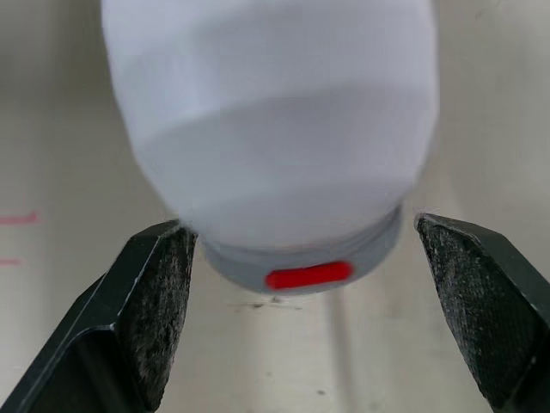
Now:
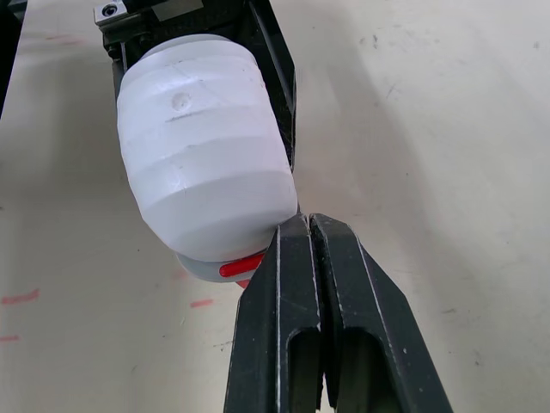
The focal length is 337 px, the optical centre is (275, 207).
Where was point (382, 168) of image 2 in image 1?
[469, 108]
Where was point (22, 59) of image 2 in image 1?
out of view
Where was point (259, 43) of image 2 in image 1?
out of view
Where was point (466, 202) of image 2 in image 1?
out of view
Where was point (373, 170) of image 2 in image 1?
[456, 111]
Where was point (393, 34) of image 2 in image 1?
out of view
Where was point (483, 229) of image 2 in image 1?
out of view
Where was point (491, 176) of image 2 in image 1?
out of view
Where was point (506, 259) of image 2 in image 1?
out of view
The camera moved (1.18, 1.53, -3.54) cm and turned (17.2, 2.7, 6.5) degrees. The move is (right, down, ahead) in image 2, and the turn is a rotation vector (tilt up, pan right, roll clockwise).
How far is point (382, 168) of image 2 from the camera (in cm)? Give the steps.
Same point in image 1: (469, 108)
Lens distortion: small
With the camera's turn undone = (469, 108) rotated by (-17.2, -2.7, -6.5) degrees = (434, 194)
Parallax in x = 434 - 382 = 52 px
Pixels from centre = 434 - 275 = 159 px
Depth = (focal length * move right - pixels from centre * move ahead) / parallax = (337 * 1.18 - 159 * (-3.54)) / 52 = (397.66 - (-562.86)) / 52 = 960.52 / 52 = 18.5 cm
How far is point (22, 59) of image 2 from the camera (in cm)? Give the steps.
Same point in image 1: out of view, so can't triangulate
Estimated depth ≈ 24.6 cm
